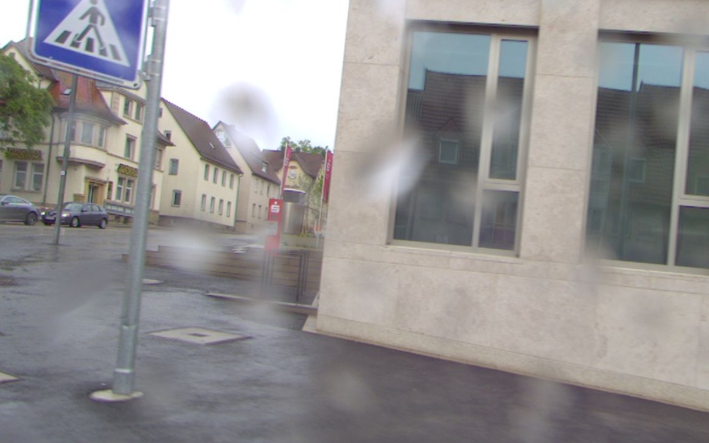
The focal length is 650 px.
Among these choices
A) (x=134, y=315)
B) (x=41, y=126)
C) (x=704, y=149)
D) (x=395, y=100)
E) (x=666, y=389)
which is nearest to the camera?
(x=134, y=315)

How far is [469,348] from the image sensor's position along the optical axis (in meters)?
8.87

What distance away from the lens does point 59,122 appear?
51.8m

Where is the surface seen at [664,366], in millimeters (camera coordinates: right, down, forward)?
(4139, 1861, 8218)

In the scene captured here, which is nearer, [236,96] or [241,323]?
[236,96]

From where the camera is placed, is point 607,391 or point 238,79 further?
point 607,391

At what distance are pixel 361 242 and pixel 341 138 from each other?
1484mm

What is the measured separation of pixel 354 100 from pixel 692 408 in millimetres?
6152

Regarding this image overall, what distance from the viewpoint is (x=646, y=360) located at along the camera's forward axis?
8296 millimetres

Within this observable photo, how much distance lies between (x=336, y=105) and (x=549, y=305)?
4003mm

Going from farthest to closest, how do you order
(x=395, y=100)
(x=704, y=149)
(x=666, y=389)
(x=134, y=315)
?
(x=704, y=149) > (x=395, y=100) > (x=666, y=389) > (x=134, y=315)

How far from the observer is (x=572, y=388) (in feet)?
26.9

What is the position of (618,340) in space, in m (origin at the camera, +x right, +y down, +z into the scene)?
(3.56, 1.54, 8.40)

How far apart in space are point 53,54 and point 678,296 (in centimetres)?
756

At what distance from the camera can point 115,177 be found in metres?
54.8

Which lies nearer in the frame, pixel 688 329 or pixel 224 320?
pixel 688 329

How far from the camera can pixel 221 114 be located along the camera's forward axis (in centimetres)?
567

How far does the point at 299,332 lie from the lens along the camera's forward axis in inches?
356

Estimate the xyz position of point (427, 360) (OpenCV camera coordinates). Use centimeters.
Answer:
(97, 180, 861)

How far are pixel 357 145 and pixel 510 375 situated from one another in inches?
149

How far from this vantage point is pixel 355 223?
938cm

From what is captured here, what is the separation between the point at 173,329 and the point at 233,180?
69.5 m

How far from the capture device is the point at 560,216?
28.6 ft
